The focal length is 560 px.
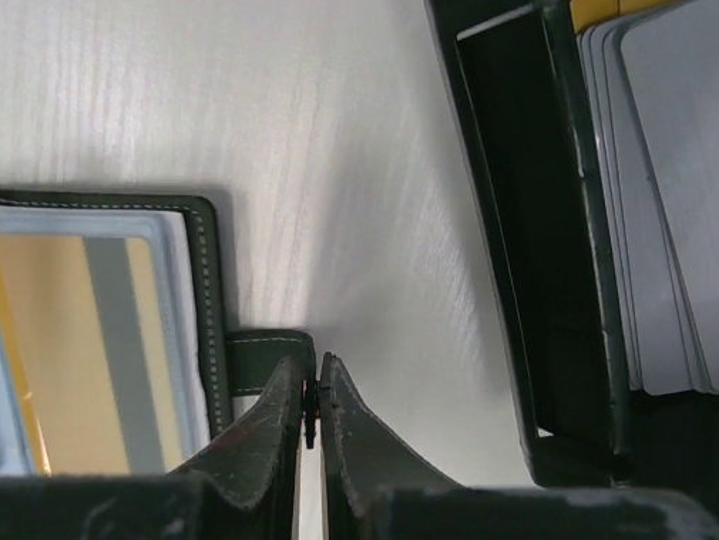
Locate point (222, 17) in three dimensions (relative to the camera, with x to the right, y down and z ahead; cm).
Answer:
(-3.4, -6.2, 13.9)

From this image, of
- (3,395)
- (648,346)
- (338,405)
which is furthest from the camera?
(3,395)

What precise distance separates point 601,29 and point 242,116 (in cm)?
8.5

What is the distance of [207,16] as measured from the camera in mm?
139

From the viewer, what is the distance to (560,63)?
9.8 cm

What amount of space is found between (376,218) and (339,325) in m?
0.033

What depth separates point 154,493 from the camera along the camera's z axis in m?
0.032

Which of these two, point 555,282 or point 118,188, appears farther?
point 118,188

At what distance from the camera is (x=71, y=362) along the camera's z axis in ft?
0.521

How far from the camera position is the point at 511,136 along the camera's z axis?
0.110 m

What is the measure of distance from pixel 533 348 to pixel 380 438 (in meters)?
0.049

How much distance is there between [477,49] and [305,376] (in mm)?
77

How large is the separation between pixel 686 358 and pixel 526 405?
4.1cm

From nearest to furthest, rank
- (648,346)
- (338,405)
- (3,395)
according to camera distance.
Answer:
(338,405) → (648,346) → (3,395)

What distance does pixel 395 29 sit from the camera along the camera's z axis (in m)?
0.137

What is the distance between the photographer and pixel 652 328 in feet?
0.441

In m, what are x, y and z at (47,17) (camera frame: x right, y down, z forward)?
(-0.080, -0.065, 0.141)

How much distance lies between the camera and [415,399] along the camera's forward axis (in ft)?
0.547

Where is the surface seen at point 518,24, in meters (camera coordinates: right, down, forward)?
(0.027, -0.042, 0.099)

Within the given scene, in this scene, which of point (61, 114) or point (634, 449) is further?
point (61, 114)

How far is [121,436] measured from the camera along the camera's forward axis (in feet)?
0.543

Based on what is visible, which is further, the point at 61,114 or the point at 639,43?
the point at 61,114
